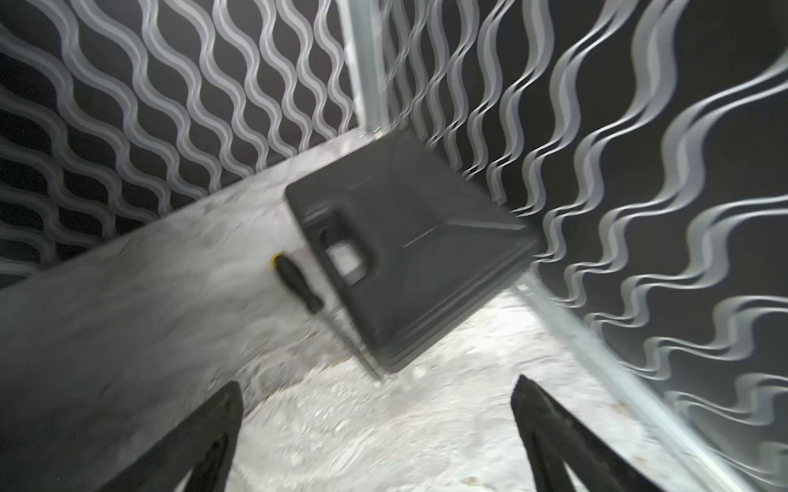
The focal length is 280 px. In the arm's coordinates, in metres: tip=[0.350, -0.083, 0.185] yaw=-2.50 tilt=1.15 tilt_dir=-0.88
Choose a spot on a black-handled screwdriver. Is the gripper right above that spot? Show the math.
Black-handled screwdriver: at (296, 279)
Going straight down, the gripper lands at: (408, 449)
Error right in the picture: about -0.121 m
Error up in the picture: about 0.148 m
Picture right, in the arm's axes = (cos(yaw), sin(yaw)) = (cos(-2.50), sin(-2.50)) = (-0.801, -0.598)
Picture up, in the arm's axes = (-sin(yaw), cos(yaw)) = (0.598, -0.801)
Move = error right * picture right + error up * picture up = -0.121 * (-0.801, -0.598) + 0.148 * (0.598, -0.801) = (0.185, -0.046) m
Target = tip + move = (0.350, -0.083) + (0.185, -0.046) = (0.535, -0.129) m
Length of the move = sqrt(0.185^2 + (-0.046)^2) = 0.191 m
Lined up (within 0.02 m)? 0.191 >= 0.02, so no
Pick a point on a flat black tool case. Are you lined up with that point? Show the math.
Flat black tool case: at (409, 255)
Going straight down, the gripper lands at: (408, 449)
Error right in the picture: about 0.010 m
Error up in the picture: about 0.140 m
Picture right, in the arm's axes = (cos(yaw), sin(yaw)) = (cos(-2.50), sin(-2.50)) = (-0.801, -0.598)
Picture up, in the arm's axes = (-sin(yaw), cos(yaw)) = (0.598, -0.801)
Move = error right * picture right + error up * picture up = 0.010 * (-0.801, -0.598) + 0.140 * (0.598, -0.801) = (0.076, -0.118) m
Target = tip + move = (0.350, -0.083) + (0.076, -0.118) = (0.426, -0.201) m
Length of the move = sqrt(0.076^2 + (-0.118)^2) = 0.140 m
Lined up (within 0.02 m)? 0.140 >= 0.02, so no
